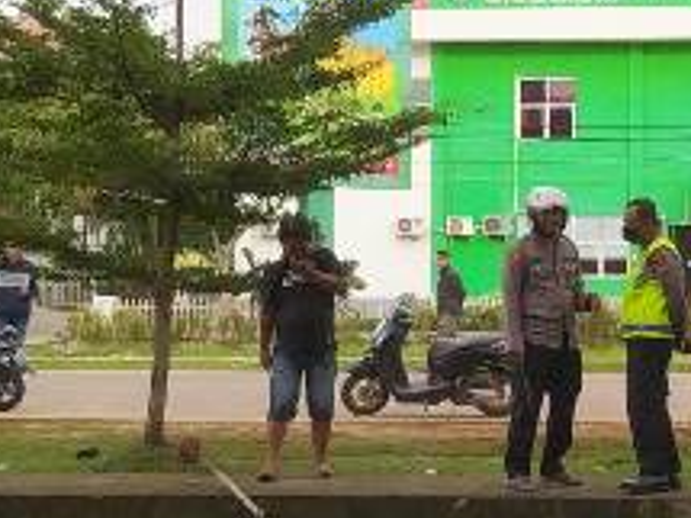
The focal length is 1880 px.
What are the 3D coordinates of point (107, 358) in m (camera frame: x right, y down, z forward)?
(-3.40, 1.44, 27.59)

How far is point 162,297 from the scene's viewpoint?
515 inches

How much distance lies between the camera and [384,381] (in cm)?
1643

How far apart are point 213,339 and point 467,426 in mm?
16128

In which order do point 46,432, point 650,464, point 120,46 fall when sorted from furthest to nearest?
1. point 46,432
2. point 120,46
3. point 650,464

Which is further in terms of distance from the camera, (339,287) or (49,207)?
(49,207)

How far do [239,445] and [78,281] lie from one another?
1627mm

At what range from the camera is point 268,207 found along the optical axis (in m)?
13.0

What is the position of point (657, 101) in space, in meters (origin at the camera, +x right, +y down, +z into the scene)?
(7.11, -3.61, 42.70)

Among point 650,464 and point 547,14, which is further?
point 547,14

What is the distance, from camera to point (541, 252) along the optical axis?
1034 cm

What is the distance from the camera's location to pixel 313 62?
12481 mm

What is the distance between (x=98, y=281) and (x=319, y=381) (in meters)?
2.64

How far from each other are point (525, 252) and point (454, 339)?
609 centimetres

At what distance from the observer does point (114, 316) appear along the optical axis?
32.6m

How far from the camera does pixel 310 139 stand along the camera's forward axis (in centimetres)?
1267

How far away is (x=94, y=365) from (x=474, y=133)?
1871cm

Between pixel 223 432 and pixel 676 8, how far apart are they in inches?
1164

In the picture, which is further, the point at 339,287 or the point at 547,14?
the point at 547,14

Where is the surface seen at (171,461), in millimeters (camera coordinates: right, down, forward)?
(-1120, 1317, 12366)

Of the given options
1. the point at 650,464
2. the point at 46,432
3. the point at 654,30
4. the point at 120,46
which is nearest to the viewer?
the point at 650,464

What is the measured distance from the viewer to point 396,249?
43.0 metres

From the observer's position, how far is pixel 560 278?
408 inches
